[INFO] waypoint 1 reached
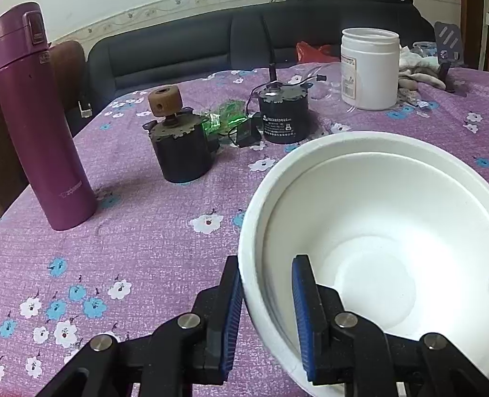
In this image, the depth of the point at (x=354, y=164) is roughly 16.2 centimeters.
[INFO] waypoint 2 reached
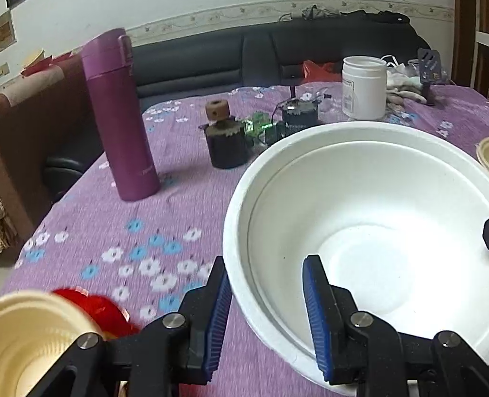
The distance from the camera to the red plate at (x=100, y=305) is 20.2 centimeters.
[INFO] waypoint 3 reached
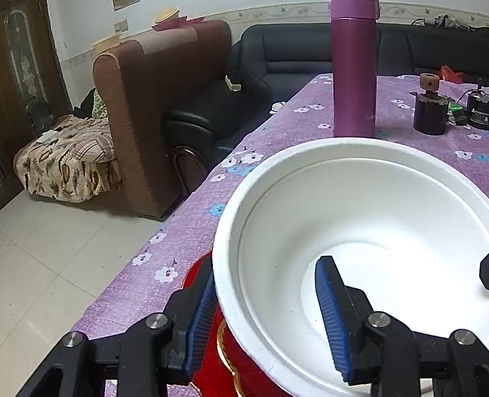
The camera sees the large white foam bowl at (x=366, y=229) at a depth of 16.8 centimeters.
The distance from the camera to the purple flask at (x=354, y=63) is 33.8 centimeters.
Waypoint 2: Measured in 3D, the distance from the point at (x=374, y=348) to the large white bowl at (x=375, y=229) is 11.6 centimeters.
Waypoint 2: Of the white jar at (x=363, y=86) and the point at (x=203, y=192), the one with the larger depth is the white jar at (x=363, y=86).
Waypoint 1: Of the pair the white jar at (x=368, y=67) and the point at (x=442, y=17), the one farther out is the point at (x=442, y=17).
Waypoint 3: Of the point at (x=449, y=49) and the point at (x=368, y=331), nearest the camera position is the point at (x=368, y=331).
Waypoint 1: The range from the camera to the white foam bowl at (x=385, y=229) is 16.5 centimeters.
